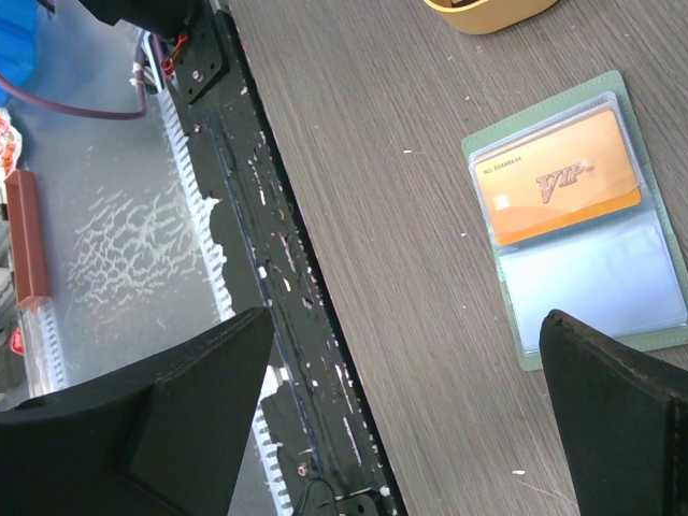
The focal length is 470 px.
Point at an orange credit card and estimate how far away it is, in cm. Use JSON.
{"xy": [558, 182], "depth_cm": 26.8}
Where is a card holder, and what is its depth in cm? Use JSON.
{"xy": [583, 241], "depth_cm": 26.8}
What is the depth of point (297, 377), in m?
0.397
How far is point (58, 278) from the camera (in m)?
0.639
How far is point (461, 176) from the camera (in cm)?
32.2
